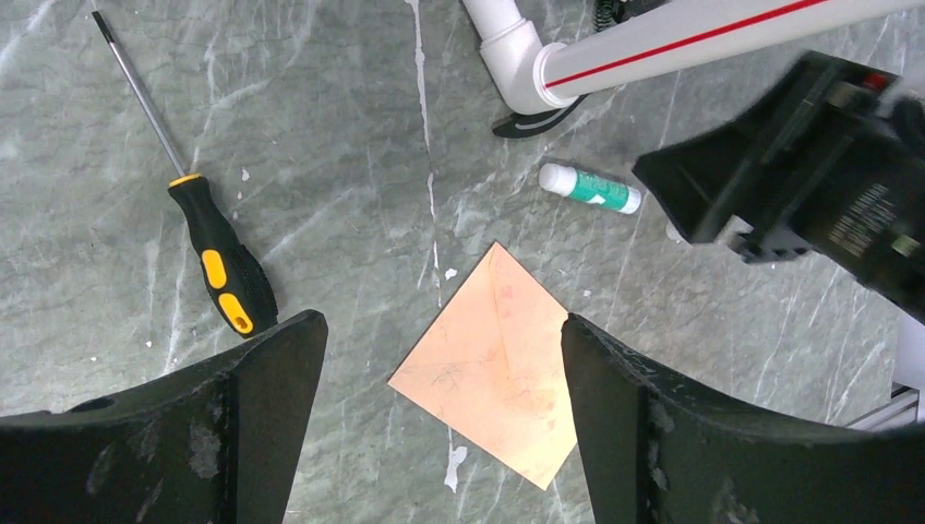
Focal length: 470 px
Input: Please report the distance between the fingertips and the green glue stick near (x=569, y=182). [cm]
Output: Looks like 18.5 centimetres.
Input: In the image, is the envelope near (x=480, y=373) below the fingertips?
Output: Yes.
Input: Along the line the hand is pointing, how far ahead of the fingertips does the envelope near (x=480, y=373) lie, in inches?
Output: 2.4 inches from the fingertips.
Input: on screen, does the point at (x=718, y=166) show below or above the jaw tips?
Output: The point at (x=718, y=166) appears above the jaw tips in the photo.
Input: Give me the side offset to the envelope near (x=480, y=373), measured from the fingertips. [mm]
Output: 18 millimetres to the right, roughly.
